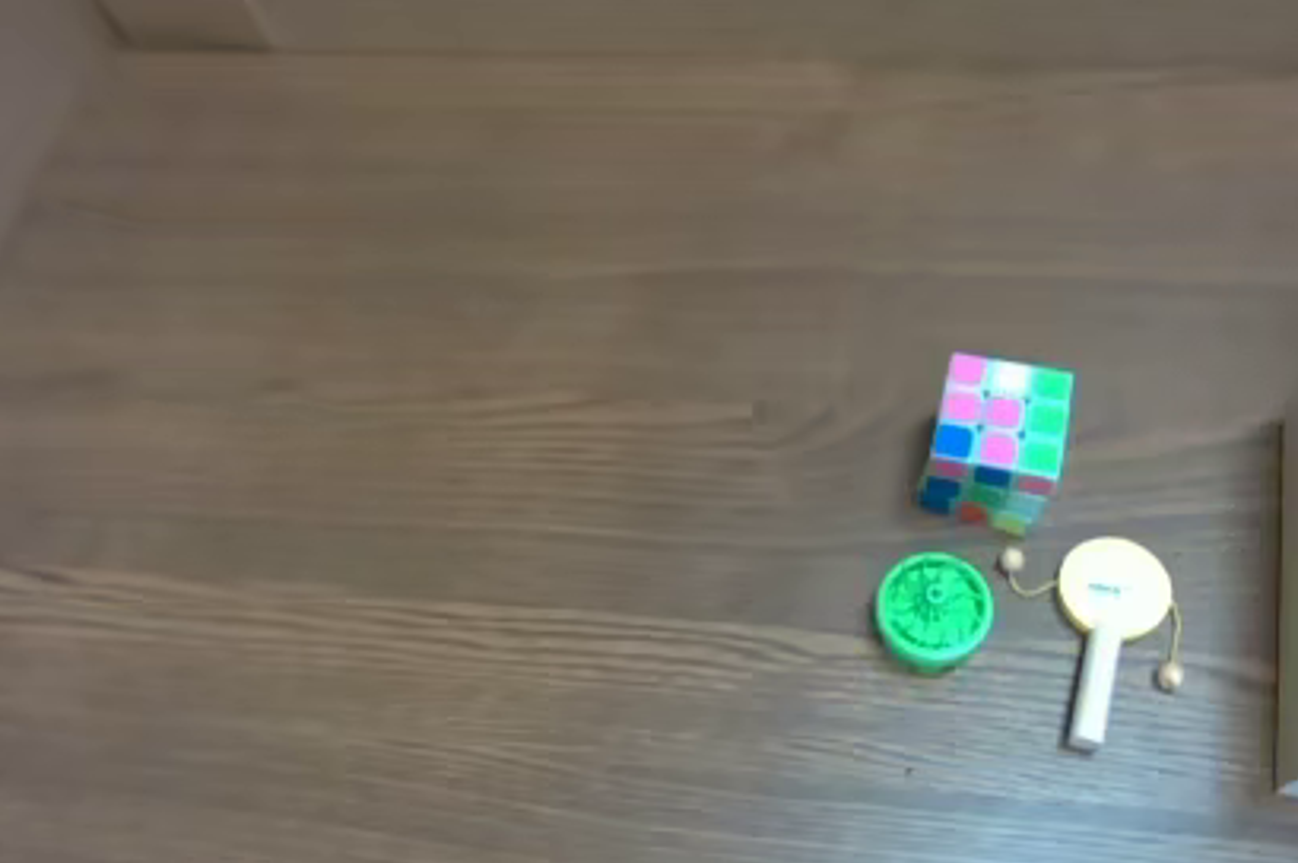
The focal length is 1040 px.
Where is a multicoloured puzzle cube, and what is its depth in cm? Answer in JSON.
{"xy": [1001, 420], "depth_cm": 45.8}
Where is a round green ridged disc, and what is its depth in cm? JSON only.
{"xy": [931, 610], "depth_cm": 46.0}
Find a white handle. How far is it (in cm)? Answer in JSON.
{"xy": [1102, 648], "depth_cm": 46.0}
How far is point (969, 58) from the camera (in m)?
0.622
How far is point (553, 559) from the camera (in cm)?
50.9
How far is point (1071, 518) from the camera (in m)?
0.500
